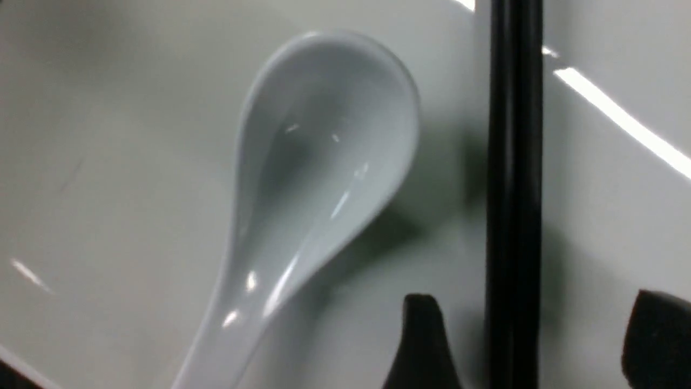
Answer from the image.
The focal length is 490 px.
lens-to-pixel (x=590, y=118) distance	12cm
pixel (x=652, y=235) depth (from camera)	13cm
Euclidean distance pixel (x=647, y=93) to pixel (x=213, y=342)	13cm
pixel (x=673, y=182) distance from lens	12cm
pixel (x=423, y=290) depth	14cm
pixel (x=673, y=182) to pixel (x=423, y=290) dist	7cm
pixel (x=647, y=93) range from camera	12cm
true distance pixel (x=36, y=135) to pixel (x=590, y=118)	14cm
